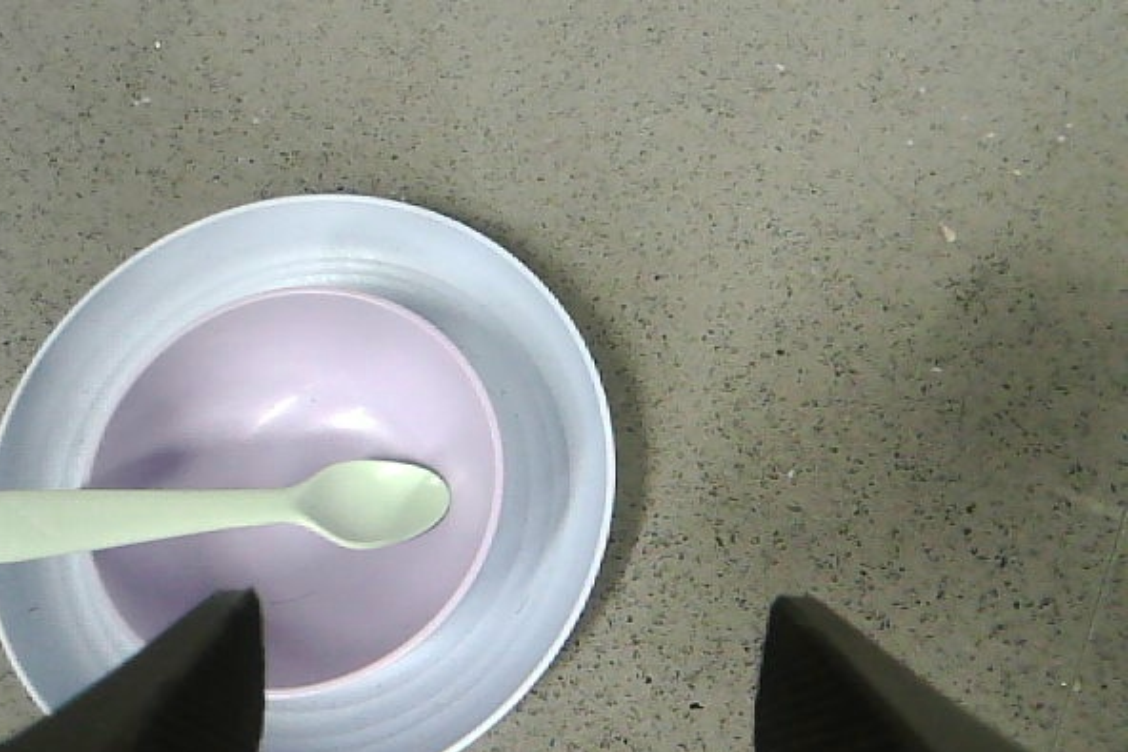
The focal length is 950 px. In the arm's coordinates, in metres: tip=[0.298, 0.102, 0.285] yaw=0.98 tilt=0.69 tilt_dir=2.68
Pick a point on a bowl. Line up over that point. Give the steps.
Bowl: pixel (368, 722)
Where the gripper would land: (572, 702)
Error right in the picture: about -0.067 m
Error up in the picture: about -0.008 m
Picture right, in the arm's axes = (cos(yaw), sin(yaw)) = (cos(0.98), sin(0.98)) = (0.557, 0.830)
Picture up, in the arm's axes = (-sin(yaw), cos(yaw)) = (-0.830, 0.557)
Move = error right * picture right + error up * picture up = -0.067 * (0.557, 0.830) + (-0.008) * (-0.830, 0.557) = (-0.031, -0.060) m
Goal = tip + move = (0.298, 0.102) + (-0.031, -0.060) = (0.267, 0.042) m
Distance to move = sqrt((-0.031)^2 + (-0.060)^2) = 0.068 m
Already lined up (within 0.02 m)? 0.068 >= 0.02, so no
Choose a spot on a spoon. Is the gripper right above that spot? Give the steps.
Spoon: pixel (359, 503)
Where the gripper would land: (572, 702)
Error right in the picture: about -0.074 m
Error up in the picture: about 0.066 m
Picture right, in the arm's axes = (cos(yaw), sin(yaw)) = (cos(0.98), sin(0.98)) = (0.557, 0.830)
Picture up, in the arm's axes = (-sin(yaw), cos(yaw)) = (-0.830, 0.557)
Move = error right * picture right + error up * picture up = -0.074 * (0.557, 0.830) + 0.066 * (-0.830, 0.557) = (-0.096, -0.025) m
Goal = tip + move = (0.298, 0.102) + (-0.096, -0.025) = (0.202, 0.077) m
Distance to move = sqrt((-0.096)^2 + (-0.025)^2) = 0.099 m
Lined up (within 0.02 m)? 0.099 >= 0.02, so no
